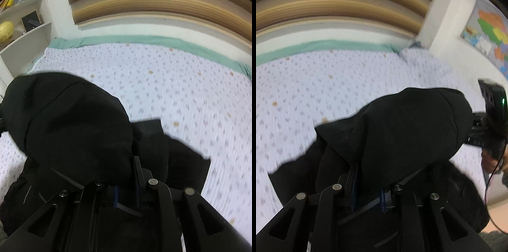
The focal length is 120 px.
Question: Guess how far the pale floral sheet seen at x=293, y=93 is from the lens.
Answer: 32.1 cm.

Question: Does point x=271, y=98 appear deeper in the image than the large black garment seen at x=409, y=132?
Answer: Yes.

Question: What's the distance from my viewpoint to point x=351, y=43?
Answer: 57.7 cm.

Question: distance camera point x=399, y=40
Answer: 74.5 cm.

